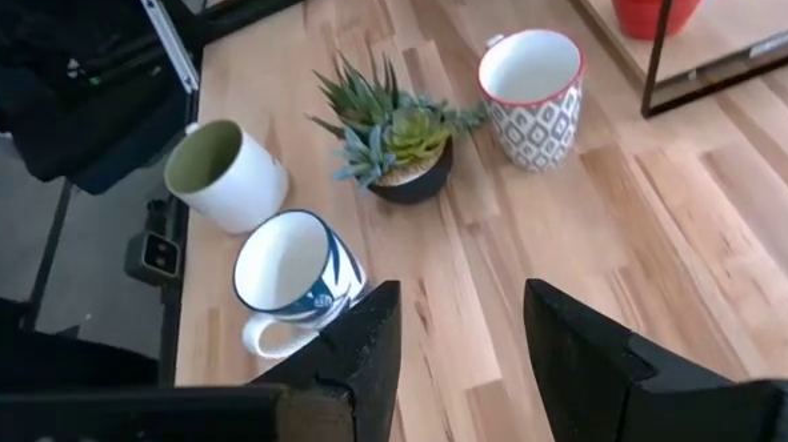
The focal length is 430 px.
offset from gripper axis to the patterned grey-white mug seen at [532, 63]:
8.2 centimeters right; 5.6 centimeters up.
the spiky plant seen at [370, 159] separation from fingertips:
28.2 centimeters.
forward reach from the fingertips to the patterned grey-white mug seen at [532, 63]:
31.0 centimeters.
